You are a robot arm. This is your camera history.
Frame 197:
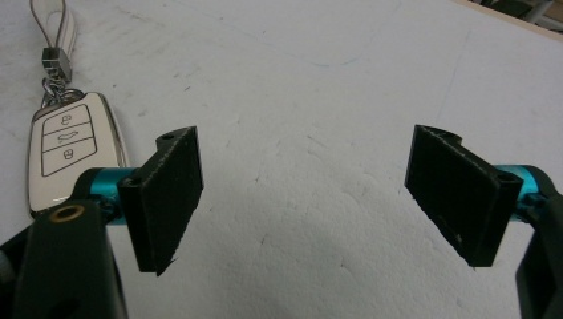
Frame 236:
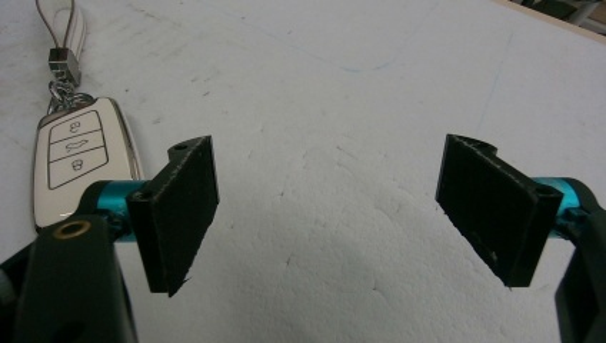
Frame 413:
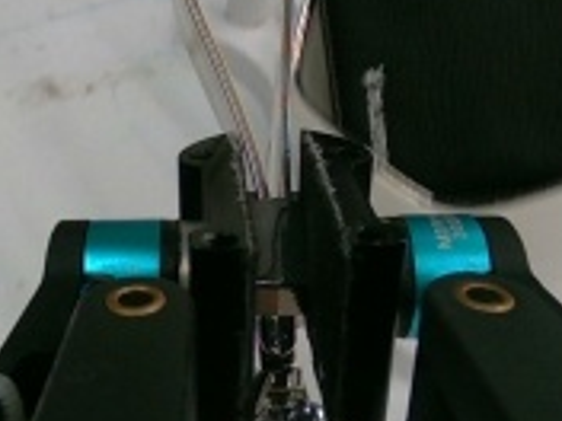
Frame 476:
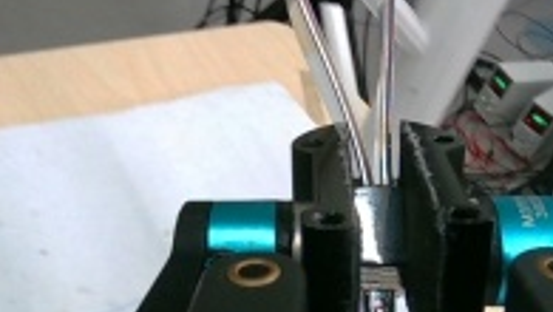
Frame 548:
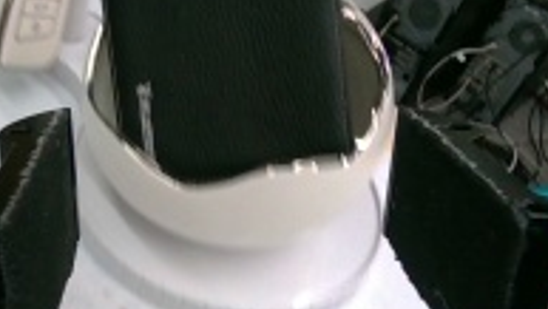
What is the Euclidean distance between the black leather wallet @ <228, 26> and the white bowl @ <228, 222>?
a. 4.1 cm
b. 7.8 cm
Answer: b
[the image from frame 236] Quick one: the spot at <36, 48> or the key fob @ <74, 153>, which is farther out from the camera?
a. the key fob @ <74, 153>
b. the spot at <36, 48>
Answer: b
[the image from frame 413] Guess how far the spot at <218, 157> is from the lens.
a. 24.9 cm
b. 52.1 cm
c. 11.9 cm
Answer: c
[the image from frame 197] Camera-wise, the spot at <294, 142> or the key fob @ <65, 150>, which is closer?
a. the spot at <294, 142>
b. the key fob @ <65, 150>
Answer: b
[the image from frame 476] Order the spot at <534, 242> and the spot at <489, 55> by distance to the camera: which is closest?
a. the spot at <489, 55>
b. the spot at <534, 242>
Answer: b
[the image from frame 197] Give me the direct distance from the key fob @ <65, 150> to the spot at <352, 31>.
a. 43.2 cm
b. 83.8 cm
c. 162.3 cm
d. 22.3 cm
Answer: d
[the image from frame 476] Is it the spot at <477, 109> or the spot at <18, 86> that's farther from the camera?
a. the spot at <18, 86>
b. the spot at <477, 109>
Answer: b
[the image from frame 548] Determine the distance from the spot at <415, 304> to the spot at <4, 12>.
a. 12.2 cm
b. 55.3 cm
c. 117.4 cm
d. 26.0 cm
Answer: d
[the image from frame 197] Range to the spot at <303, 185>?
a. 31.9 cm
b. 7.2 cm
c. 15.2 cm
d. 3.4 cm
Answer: c
